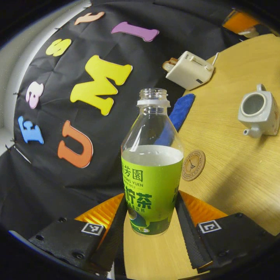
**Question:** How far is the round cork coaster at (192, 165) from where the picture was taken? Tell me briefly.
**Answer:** The camera is 29.5 cm from the round cork coaster at (192, 165).

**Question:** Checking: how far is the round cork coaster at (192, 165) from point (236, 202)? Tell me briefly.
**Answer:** 17.3 cm or so.

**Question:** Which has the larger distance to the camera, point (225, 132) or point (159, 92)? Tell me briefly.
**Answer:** It would be point (225, 132).

